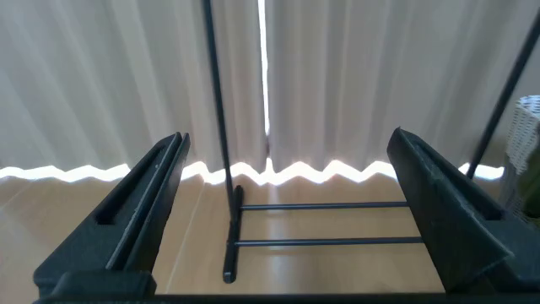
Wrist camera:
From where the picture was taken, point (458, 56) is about 814 millimeters away.
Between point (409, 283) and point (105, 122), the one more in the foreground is point (409, 283).
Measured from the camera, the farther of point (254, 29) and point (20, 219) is point (20, 219).
